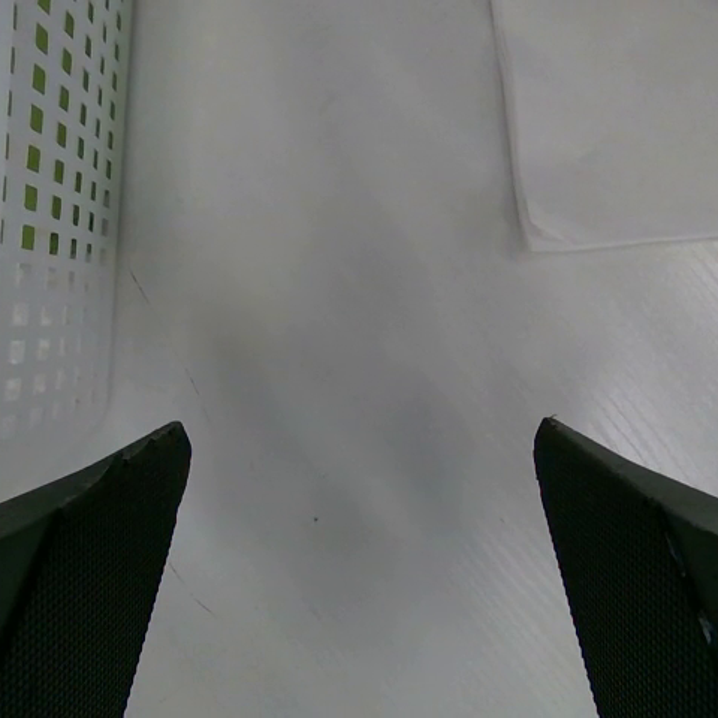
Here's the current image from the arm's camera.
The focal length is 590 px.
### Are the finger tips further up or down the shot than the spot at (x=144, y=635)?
up

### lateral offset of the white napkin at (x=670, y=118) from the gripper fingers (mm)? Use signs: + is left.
-102

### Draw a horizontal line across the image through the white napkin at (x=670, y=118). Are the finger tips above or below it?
below

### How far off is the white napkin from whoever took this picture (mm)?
189

